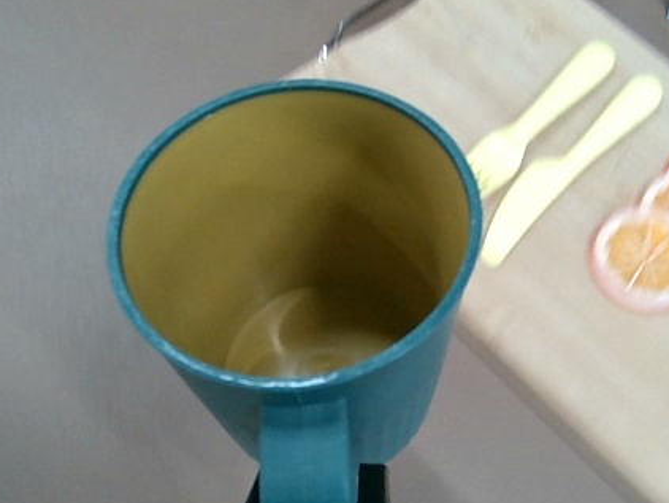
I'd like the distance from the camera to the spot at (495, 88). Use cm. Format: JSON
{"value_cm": 38}
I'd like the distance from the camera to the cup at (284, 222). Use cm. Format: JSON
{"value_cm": 19}
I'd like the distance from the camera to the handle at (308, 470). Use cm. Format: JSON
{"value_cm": 12}
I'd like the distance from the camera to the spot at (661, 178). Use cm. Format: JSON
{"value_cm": 36}
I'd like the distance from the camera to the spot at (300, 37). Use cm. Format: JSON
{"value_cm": 41}
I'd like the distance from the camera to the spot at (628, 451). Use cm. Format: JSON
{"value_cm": 29}
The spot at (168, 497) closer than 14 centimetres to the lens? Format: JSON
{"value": false}
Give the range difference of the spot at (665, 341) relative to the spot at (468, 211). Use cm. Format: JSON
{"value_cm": 18}
